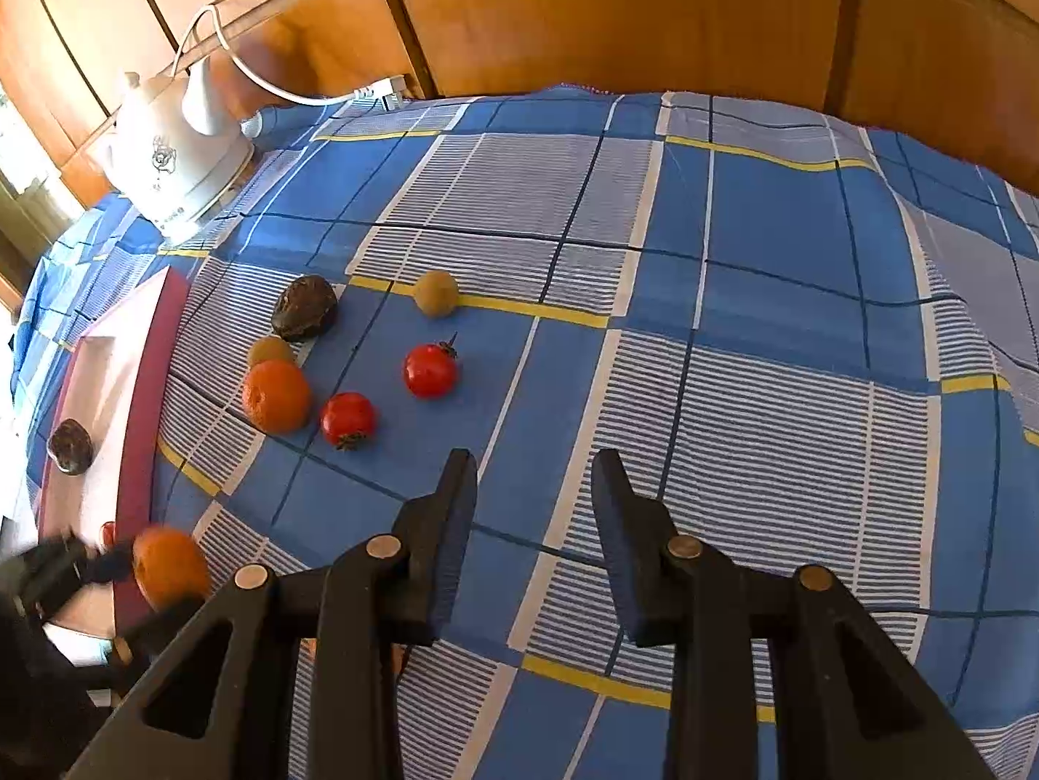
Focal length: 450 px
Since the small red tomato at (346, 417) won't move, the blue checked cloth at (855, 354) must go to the left in the image to meet it.
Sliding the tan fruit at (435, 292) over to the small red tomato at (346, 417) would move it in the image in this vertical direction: down.
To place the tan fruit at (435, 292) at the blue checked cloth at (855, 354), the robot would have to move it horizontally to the right in the image.
